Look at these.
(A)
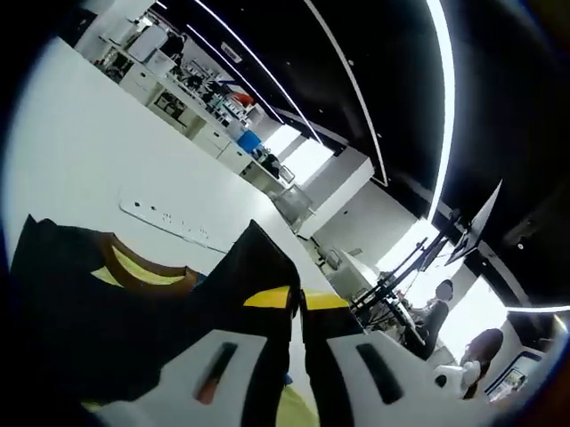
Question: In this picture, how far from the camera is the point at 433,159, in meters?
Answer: 2.47 m.

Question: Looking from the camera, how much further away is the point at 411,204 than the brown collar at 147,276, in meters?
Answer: 4.03 m.

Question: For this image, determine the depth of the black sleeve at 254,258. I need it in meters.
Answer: 0.14 m.

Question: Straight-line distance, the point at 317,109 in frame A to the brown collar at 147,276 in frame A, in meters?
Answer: 4.76 m.

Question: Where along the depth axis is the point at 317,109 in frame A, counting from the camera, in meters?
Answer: 4.13 m.

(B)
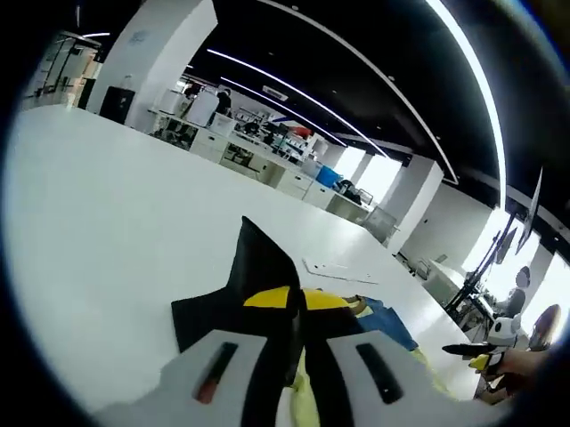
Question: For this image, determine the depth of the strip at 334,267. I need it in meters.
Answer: 0.51 m.

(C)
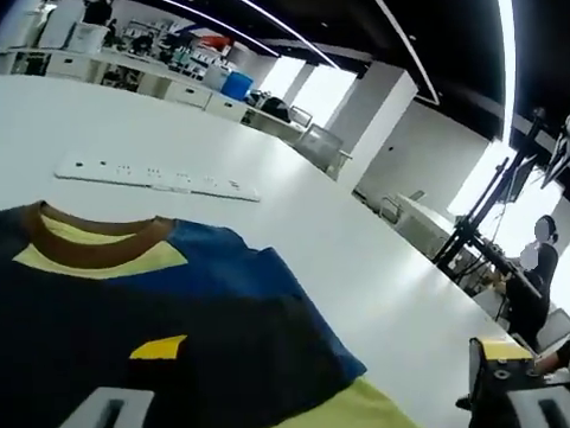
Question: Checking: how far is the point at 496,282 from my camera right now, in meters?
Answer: 1.13 m.

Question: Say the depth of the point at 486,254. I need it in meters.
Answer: 0.59 m.

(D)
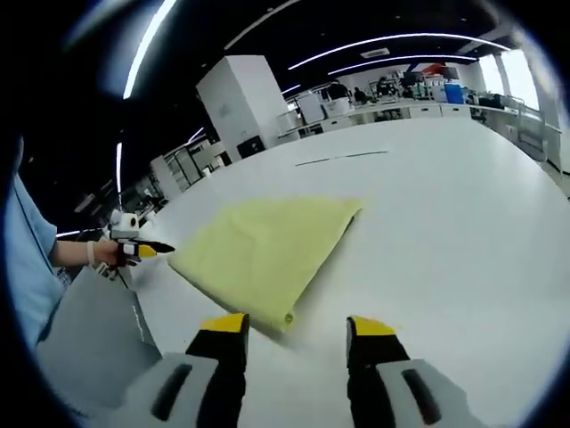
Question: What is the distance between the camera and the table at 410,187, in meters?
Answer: 0.23 m.

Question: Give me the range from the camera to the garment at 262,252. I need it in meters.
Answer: 0.24 m.

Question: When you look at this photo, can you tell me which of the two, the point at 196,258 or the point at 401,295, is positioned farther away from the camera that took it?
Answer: The point at 196,258.

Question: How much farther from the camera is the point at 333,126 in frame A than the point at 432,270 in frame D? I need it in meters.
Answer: 4.18 m.

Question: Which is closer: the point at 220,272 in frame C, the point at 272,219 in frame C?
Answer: The point at 220,272 in frame C.

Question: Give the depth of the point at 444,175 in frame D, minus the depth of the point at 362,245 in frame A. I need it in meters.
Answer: -4.20 m.

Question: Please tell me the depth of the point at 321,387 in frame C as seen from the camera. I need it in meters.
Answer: 0.13 m.

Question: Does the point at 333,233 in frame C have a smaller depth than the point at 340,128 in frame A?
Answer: Yep.

